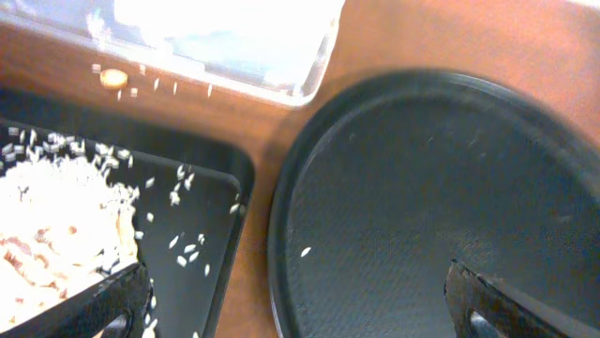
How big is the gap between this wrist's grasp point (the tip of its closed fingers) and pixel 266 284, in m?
0.139

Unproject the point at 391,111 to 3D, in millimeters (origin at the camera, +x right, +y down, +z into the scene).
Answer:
(91, -59, 307)

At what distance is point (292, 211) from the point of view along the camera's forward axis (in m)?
0.243

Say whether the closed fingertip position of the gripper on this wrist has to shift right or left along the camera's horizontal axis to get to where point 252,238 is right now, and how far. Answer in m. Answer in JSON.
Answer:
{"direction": "left", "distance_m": 0.036}

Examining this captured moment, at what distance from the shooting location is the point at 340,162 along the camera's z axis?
27.2 cm

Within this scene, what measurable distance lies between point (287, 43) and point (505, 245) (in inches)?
11.18

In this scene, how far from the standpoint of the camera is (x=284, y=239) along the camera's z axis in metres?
0.232

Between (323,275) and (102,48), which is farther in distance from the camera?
(102,48)

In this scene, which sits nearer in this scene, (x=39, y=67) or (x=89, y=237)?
(x=89, y=237)

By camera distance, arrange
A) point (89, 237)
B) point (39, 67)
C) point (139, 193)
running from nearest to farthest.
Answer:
point (89, 237)
point (139, 193)
point (39, 67)

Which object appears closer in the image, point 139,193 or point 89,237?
point 89,237

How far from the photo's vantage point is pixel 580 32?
0.436 meters

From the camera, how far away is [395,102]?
31.2 cm

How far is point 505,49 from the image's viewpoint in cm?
39.0

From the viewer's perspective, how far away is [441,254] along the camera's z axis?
0.254 metres

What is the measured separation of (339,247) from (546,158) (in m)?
0.252

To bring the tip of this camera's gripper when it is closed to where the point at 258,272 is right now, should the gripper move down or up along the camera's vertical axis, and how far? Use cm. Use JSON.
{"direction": "down", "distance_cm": 4.2}

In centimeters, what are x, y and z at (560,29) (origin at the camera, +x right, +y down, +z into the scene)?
(37.0, -20.0, 43.0)

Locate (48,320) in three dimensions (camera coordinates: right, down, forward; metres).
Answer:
(-0.051, 0.030, 0.061)

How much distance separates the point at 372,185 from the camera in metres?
0.269

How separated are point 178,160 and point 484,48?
38.6 cm

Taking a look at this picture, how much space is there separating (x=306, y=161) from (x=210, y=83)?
0.119 m

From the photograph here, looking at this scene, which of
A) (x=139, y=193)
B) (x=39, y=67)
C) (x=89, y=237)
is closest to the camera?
(x=89, y=237)

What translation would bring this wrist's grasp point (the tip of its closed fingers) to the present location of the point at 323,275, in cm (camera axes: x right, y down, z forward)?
(1.8, 4.6, 13.5)

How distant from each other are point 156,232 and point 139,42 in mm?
181

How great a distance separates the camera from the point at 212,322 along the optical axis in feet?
0.661

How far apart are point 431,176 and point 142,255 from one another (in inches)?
9.88
